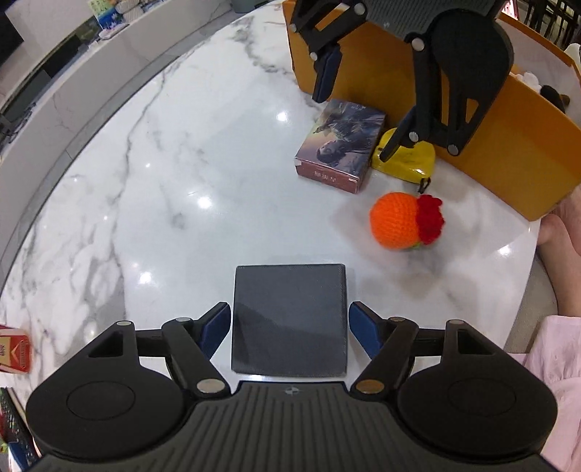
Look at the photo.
I'd like the distance from the camera to the point at (271, 45). Reply in plain English. Answer: About 317 millimetres from the camera.
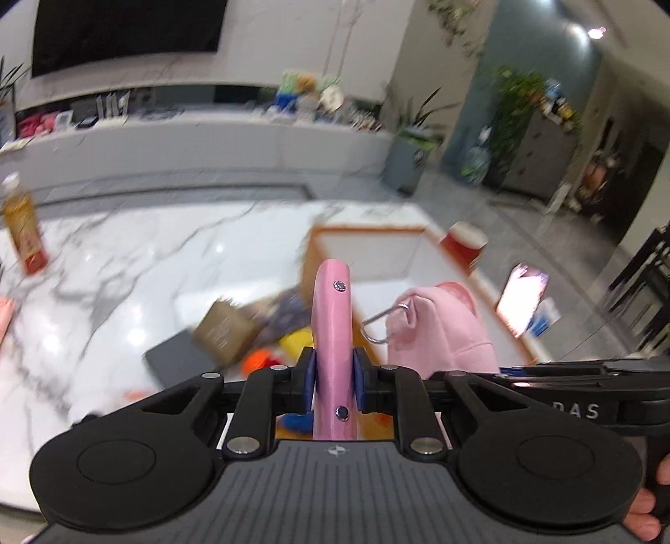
I'd like the distance from the camera to the point at (321, 67). Reply in plain English. Answer: About 1584 millimetres from the camera.
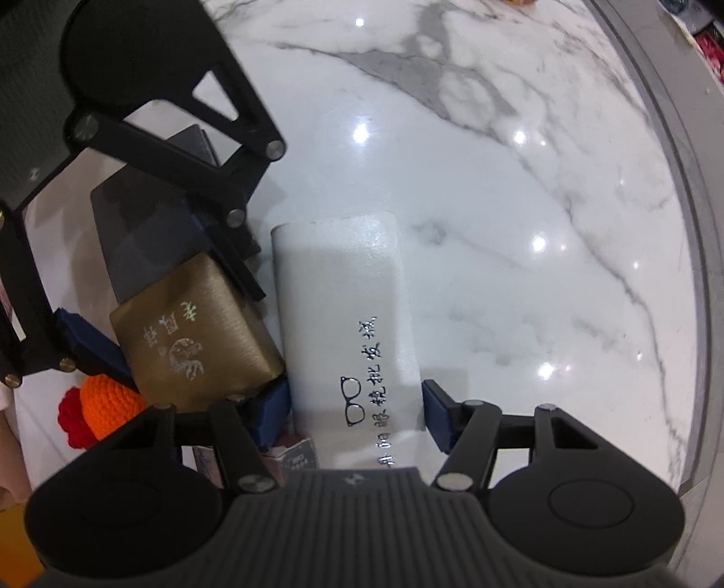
I'd like the distance from the camera to the point at (416, 146). Reply in plain English. Answer: About 179 millimetres from the camera.
